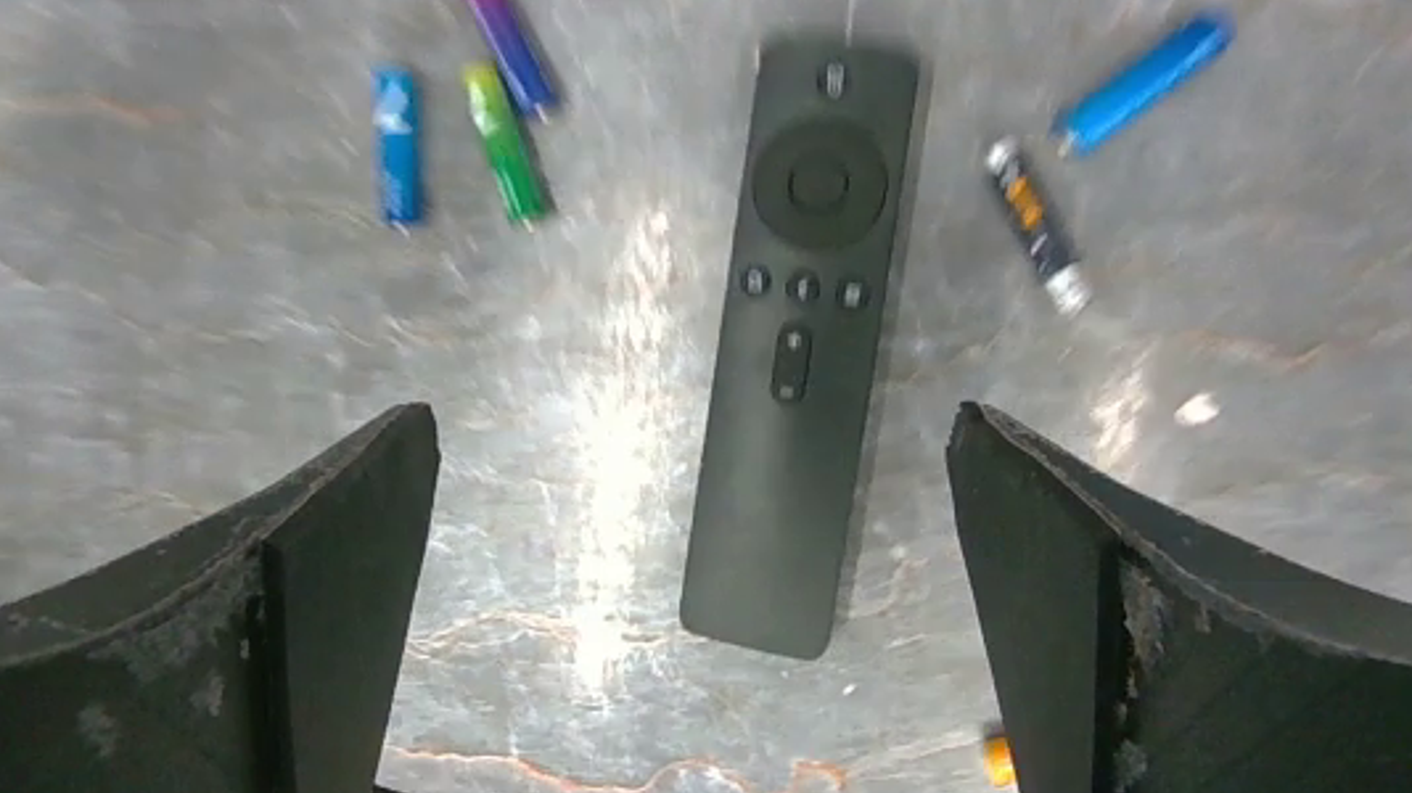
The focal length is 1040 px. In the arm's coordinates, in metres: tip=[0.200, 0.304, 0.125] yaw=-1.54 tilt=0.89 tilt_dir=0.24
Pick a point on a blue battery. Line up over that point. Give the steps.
Blue battery: at (1199, 40)
Going straight down, the gripper lands at: (794, 371)
Error right in the image ≈ 0.091 m
Error up in the image ≈ 0.075 m
Image right, in the arm's axes = (cos(yaw), sin(yaw)) = (cos(-1.54), sin(-1.54)) = (0.031, -1.000)
Image up, in the arm's axes = (-sin(yaw), cos(yaw)) = (1.000, 0.031)
Move = error right * image right + error up * image up = 0.091 * (0.031, -1.000) + 0.075 * (1.000, 0.031) = (0.078, -0.089) m
Target = tip + move = (0.200, 0.304) + (0.078, -0.089) = (0.278, 0.215) m
Length of the move = sqrt(0.078^2 + (-0.089)^2) = 0.118 m
Lined up to begin with (within 0.02 m)? 0.118 >= 0.02, so no
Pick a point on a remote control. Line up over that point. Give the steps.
Remote control: at (834, 104)
Going straight down, the gripper lands at: (794, 371)
Error right in the image ≈ 0.010 m
Error up in the image ≈ 0.064 m
Image right, in the arm's axes = (cos(yaw), sin(yaw)) = (cos(-1.54), sin(-1.54)) = (0.031, -1.000)
Image up, in the arm's axes = (-sin(yaw), cos(yaw)) = (1.000, 0.031)
Move = error right * image right + error up * image up = 0.010 * (0.031, -1.000) + 0.064 * (1.000, 0.031) = (0.064, -0.008) m
Target = tip + move = (0.200, 0.304) + (0.064, -0.008) = (0.264, 0.296) m
Length of the move = sqrt(0.064^2 + (-0.008)^2) = 0.064 m
Lined up to begin with (within 0.02 m)? 0.064 >= 0.02, so no
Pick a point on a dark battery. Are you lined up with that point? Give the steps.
Dark battery: at (1029, 212)
Going straight down, the gripper lands at: (794, 371)
Error right in the image ≈ 0.054 m
Error up in the image ≈ 0.037 m
Image right, in the arm's axes = (cos(yaw), sin(yaw)) = (cos(-1.54), sin(-1.54)) = (0.031, -1.000)
Image up, in the arm's axes = (-sin(yaw), cos(yaw)) = (1.000, 0.031)
Move = error right * image right + error up * image up = 0.054 * (0.031, -1.000) + 0.037 * (1.000, 0.031) = (0.039, -0.053) m
Target = tip + move = (0.200, 0.304) + (0.039, -0.053) = (0.239, 0.251) m
Length of the move = sqrt(0.039^2 + (-0.053)^2) = 0.066 m
Lined up (within 0.02 m)? 0.066 >= 0.02, so no
